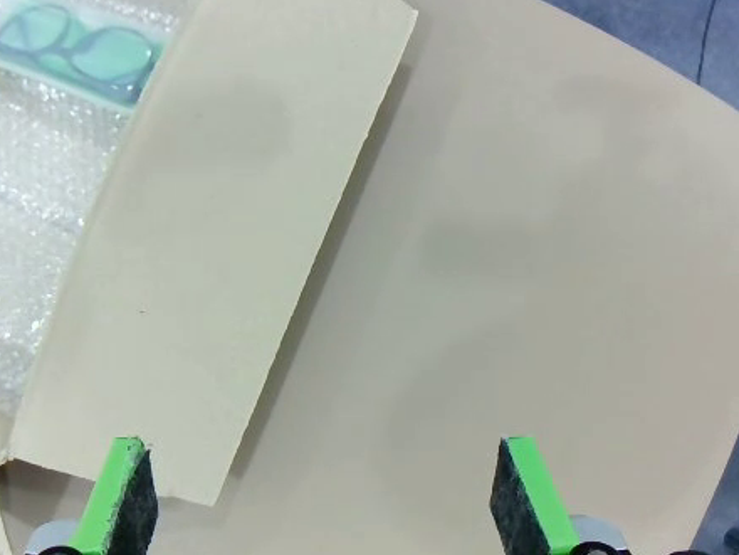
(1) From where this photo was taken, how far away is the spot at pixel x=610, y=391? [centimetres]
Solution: The depth is 39.6 cm.
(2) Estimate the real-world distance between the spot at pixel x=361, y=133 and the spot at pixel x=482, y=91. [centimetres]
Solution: I get 10.3 cm.
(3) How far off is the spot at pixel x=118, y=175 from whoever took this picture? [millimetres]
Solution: The spot at pixel x=118, y=175 sits about 293 mm away.
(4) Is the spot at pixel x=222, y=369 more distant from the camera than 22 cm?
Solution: yes
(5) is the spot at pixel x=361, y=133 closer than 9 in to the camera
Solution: no
